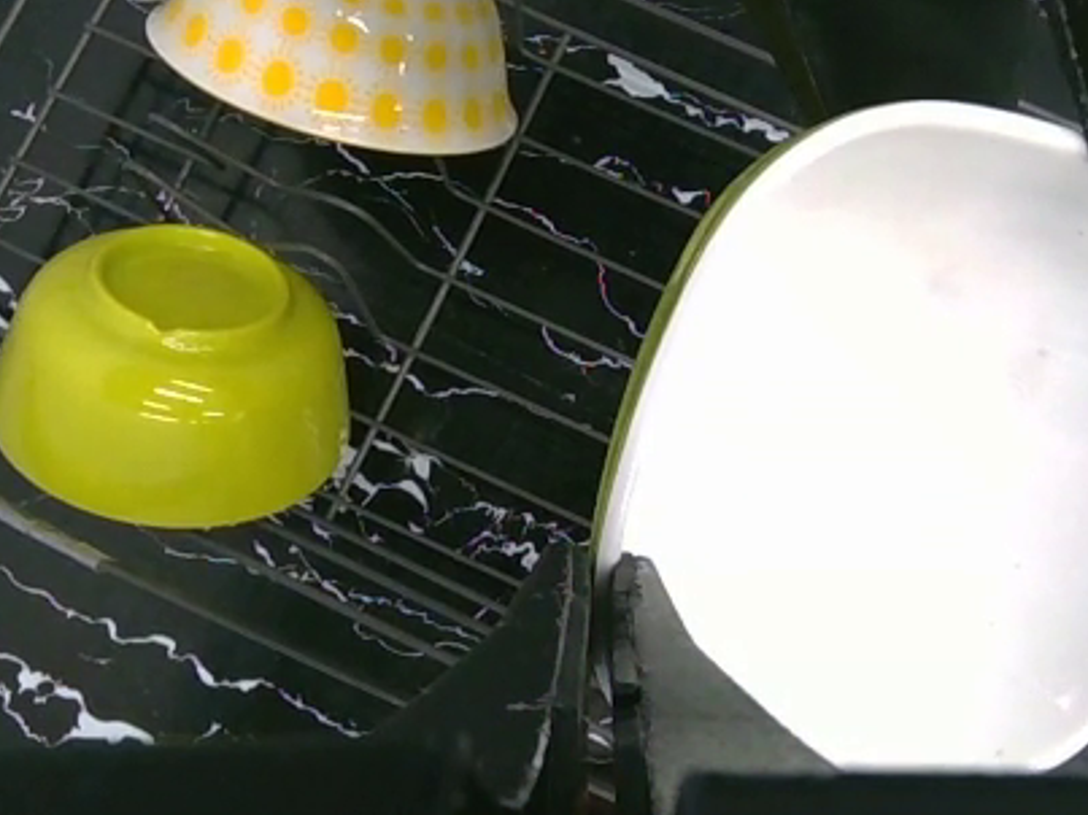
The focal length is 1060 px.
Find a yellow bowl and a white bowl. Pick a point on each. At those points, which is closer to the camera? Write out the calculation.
Yellow bowl: at (166, 384), depth ≈ 30.1 cm
White bowl: at (927, 476), depth ≈ 15.5 cm
Compare the depths: 15.5 < 30.1
Closer: white bowl
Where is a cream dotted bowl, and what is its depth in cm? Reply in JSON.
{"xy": [328, 12], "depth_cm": 30.2}
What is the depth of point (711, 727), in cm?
8.5
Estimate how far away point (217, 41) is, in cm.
30.7
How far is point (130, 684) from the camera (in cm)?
39.9
